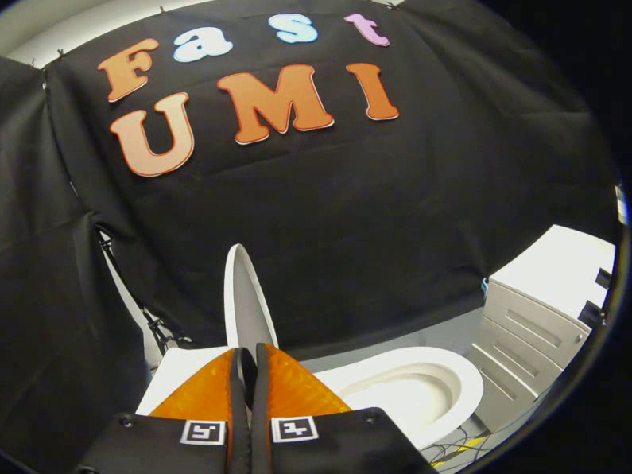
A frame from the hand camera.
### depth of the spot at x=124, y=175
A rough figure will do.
~0.82 metres

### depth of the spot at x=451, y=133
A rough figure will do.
~1.10 metres

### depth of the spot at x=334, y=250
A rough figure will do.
~1.13 metres

